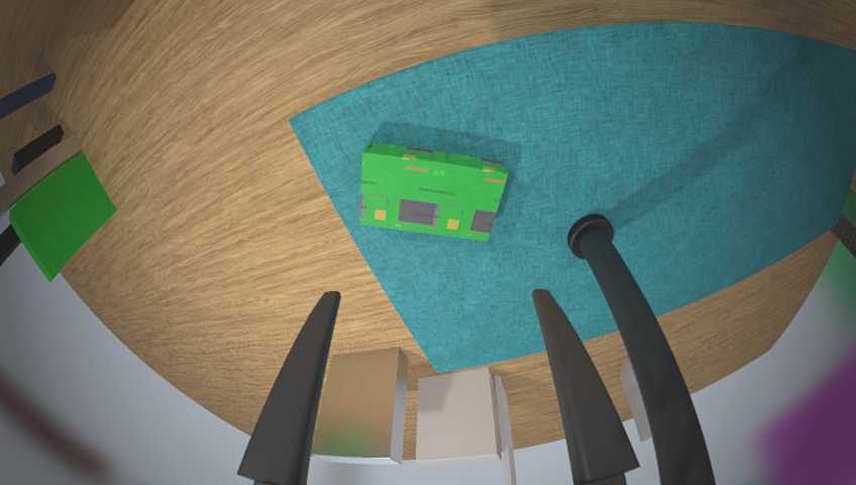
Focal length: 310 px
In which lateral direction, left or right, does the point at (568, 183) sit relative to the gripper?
Right
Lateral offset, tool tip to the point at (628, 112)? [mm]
Right: 301 millimetres
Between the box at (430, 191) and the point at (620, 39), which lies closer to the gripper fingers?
The box
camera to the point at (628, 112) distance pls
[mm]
Approx. 376 millimetres
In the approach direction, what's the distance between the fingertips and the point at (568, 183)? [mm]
Approx. 324 millimetres
